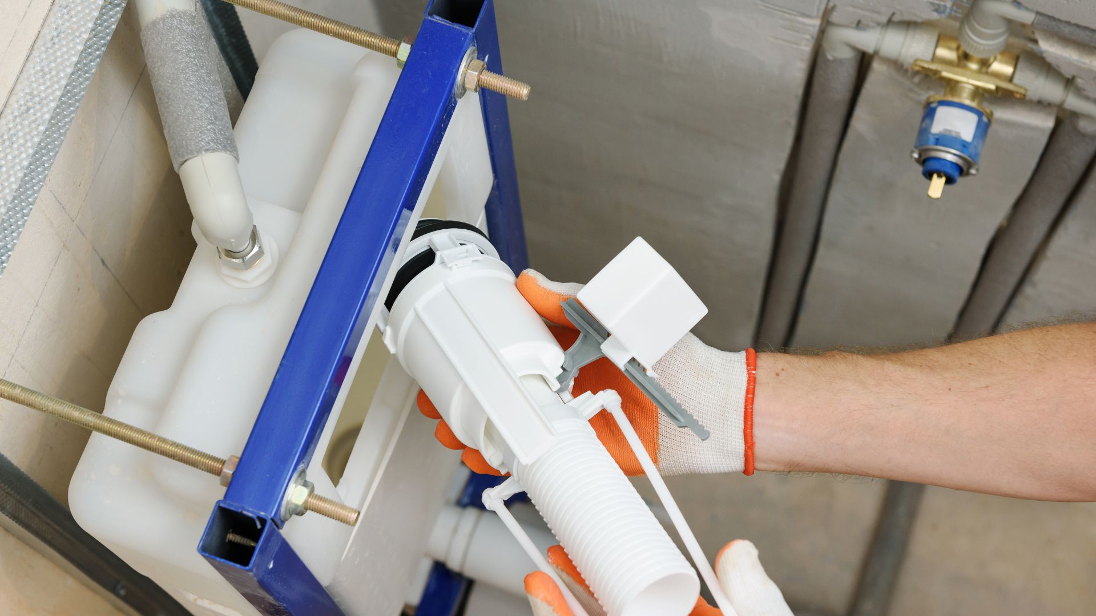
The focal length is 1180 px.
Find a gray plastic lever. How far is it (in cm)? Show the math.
Location: (629, 369)
Edge pixels: (561, 304), (707, 437)
Span in pixels = √((707 - 561)² + (437 - 304)²) = 197 px
Real span ≈ 10.4 cm
Depth = focal length × real span / span in pixels = 1180 × 10.4 / 197 = 62.3 cm
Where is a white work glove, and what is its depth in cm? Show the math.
Location: (726, 570)
Edge pixels: (525, 587), (775, 586)
Span in pixels = √((775 - 525)² + (587 - 586)²) = 250 px
Real span ≈ 12.7 cm
Depth = focal length × real span / span in pixels = 1180 × 12.7 / 250 = 59.9 cm
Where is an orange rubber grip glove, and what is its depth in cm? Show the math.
Location: (657, 434)
Edge pixels: (421, 392), (750, 421)
Span in pixels = √((750 - 421)² + (421 - 392)²) = 330 px
Real span ≈ 19.6 cm
Depth = focal length × real span / span in pixels = 1180 × 19.6 / 330 = 70.1 cm
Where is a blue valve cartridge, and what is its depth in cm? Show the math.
Location: (949, 141)
Edge pixels: (931, 195), (962, 103)
Span in pixels = √((962 - 931)² + (195 - 103)²) = 97 px
Real span ≈ 6.4 cm
Depth = focal length × real span / span in pixels = 1180 × 6.4 / 97 = 77.9 cm
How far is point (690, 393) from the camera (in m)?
0.696
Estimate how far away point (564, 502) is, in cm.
57.2
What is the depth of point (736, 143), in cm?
93.4
